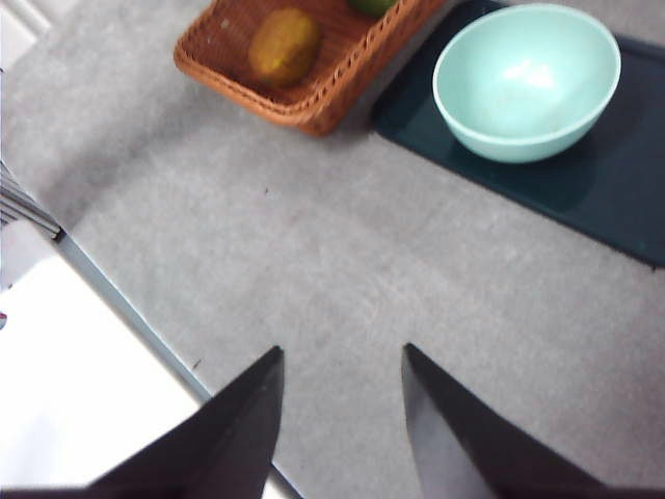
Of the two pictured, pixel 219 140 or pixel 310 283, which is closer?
pixel 310 283

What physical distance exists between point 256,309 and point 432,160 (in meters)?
0.186

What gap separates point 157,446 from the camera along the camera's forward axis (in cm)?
7.7

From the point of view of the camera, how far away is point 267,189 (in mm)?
421

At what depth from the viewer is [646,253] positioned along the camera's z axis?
0.298m

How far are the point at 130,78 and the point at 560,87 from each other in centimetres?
46.3

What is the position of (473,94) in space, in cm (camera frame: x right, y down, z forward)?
(10.5, -12.2, 37.3)

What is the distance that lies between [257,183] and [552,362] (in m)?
0.280

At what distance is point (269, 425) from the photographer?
0.105 meters

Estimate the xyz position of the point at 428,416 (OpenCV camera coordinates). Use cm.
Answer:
(1.8, 3.4, 9.4)

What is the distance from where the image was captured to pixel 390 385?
12.46 inches

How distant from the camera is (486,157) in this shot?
1.124 ft

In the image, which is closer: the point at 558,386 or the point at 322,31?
the point at 558,386

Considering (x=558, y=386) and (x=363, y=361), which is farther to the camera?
(x=363, y=361)

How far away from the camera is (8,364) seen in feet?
1.385

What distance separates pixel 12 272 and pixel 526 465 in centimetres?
53.7

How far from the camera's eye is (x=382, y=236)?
36.6 centimetres
